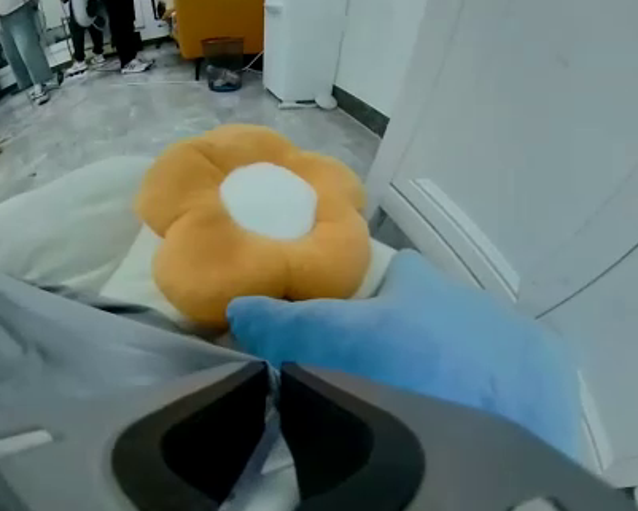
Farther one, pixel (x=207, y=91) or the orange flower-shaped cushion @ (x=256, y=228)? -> pixel (x=207, y=91)
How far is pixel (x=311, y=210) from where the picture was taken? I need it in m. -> approximately 0.279 m
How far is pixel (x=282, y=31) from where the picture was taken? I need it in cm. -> approximately 79.1 cm
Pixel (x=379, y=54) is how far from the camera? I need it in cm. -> approximately 78.7 cm
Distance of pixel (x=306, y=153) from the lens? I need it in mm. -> approximately 333 mm
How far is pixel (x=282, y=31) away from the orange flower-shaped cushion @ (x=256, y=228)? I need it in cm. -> approximately 107.8 cm
